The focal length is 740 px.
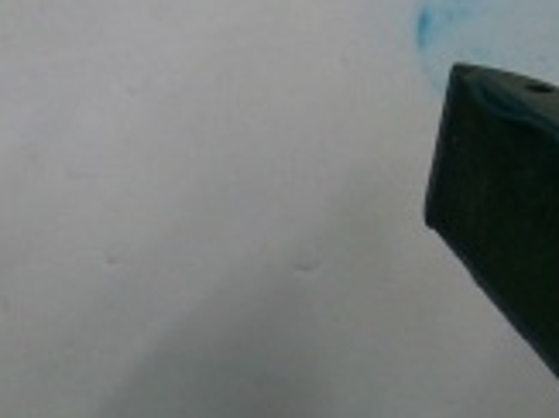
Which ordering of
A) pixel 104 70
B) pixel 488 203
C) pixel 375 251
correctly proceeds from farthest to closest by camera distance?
pixel 104 70
pixel 375 251
pixel 488 203

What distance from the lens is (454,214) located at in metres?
0.106

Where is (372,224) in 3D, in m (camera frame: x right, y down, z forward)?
(0.016, 0.003, 0.144)

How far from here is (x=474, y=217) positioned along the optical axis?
101 millimetres

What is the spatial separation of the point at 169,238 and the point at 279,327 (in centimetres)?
2.7

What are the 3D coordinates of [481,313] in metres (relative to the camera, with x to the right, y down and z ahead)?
(0.033, 0.017, 0.137)

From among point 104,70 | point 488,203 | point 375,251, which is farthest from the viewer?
point 104,70

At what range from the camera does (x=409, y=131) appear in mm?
154

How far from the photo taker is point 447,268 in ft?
0.461

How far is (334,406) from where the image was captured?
130 millimetres

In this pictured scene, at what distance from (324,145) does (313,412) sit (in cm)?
5.2

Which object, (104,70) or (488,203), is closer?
(488,203)

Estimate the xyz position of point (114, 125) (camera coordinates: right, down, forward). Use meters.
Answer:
(-0.035, -0.018, 0.155)

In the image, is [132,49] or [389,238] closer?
[389,238]

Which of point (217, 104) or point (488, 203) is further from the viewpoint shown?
point (217, 104)

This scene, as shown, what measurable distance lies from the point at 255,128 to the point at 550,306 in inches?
3.03

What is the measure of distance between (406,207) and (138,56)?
6.6cm

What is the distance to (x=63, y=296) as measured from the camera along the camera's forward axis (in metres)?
0.138

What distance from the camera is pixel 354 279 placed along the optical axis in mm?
140

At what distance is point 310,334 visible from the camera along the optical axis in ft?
0.443

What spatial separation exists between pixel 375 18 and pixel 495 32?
2.4cm

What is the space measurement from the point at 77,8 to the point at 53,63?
0.017 meters

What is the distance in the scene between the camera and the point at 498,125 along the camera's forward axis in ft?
0.311
